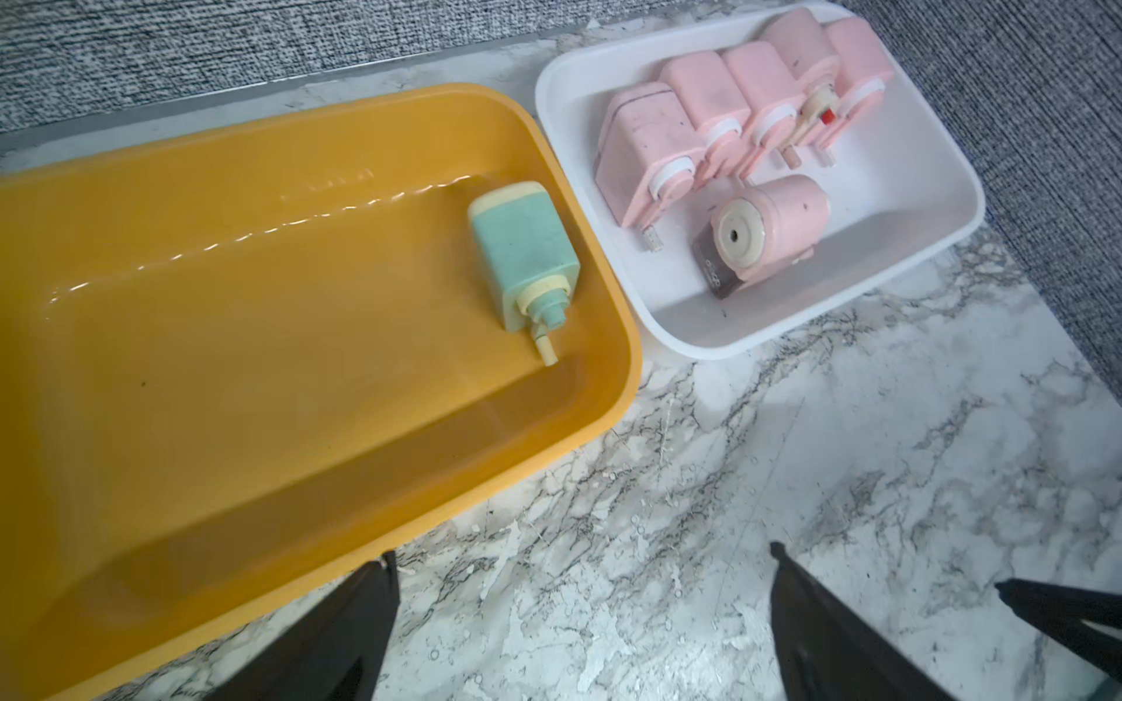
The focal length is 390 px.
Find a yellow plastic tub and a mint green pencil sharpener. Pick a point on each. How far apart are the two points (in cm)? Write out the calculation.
Yellow plastic tub: pixel (270, 385), depth ≈ 25.8 cm
Mint green pencil sharpener: pixel (532, 264), depth ≈ 23.1 cm
Difference in the image plane ≈ 18.8 cm
Depth difference = 25.8 - 23.1 = 2.7 cm
Straight-line distance = √(difference in the image plane² + depth difference²) = √(18.8² + 2.7²) = 19.0 cm
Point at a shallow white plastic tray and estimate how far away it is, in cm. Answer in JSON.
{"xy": [901, 186], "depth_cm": 37.3}
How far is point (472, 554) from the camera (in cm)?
25.5
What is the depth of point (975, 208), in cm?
32.3
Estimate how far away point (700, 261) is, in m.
0.333
